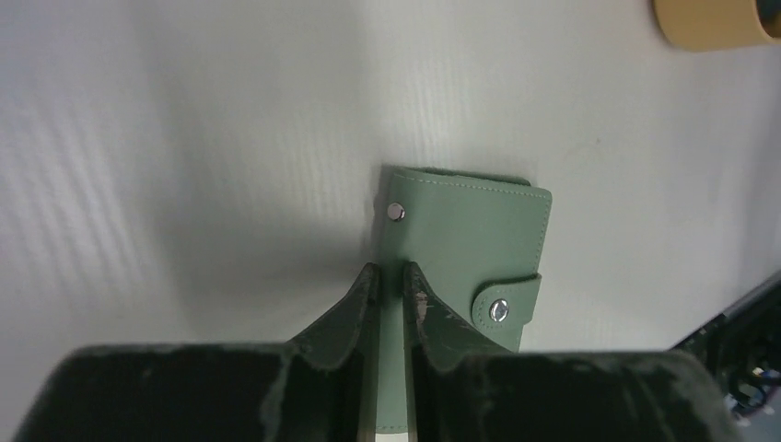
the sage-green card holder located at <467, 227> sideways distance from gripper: 3.0 cm right
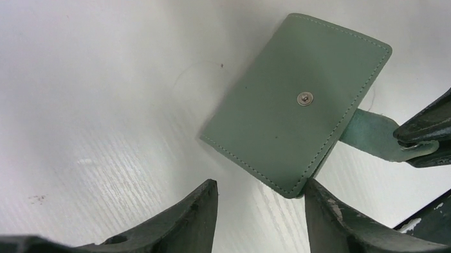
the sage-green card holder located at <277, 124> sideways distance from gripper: 1.0 cm right
